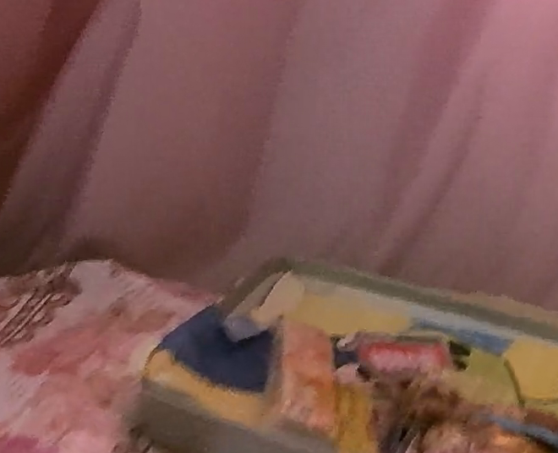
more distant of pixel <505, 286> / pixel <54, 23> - Pixel <505, 286>.
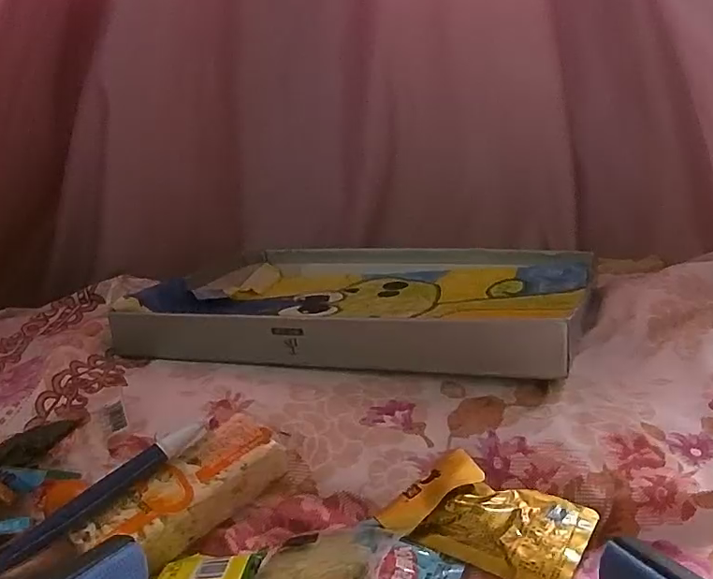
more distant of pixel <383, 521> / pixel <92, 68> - Pixel <92, 68>.
